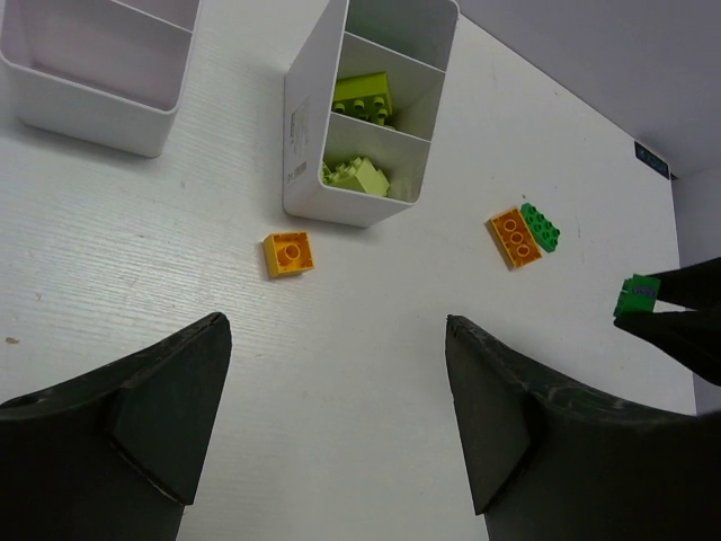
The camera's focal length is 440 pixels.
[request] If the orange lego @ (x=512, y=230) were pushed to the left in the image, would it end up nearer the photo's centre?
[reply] Yes
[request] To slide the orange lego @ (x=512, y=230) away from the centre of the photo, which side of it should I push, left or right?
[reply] Left
